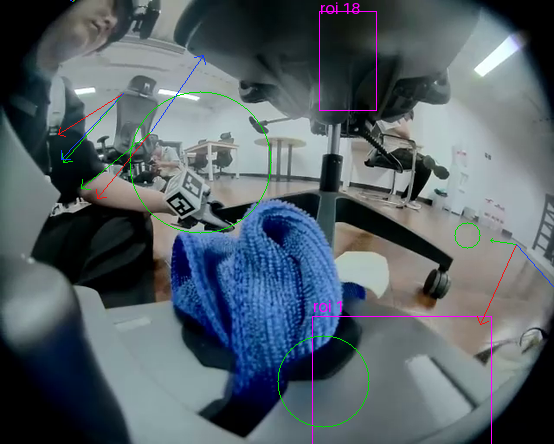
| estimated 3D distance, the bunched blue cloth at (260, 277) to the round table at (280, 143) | 8.7 ft. |
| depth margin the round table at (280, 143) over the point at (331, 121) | 6.9 ft. |
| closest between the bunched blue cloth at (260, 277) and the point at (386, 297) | The bunched blue cloth at (260, 277). |
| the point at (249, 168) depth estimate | 10.2 ft. |
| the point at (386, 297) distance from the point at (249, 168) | 10.9 ft. |
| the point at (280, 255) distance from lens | 0.2 ft. |
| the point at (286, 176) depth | 9.1 ft. |
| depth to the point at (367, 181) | 6.9 ft. |
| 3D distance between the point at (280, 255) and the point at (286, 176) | 9.4 ft. |
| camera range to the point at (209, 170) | 7.6 ft. |
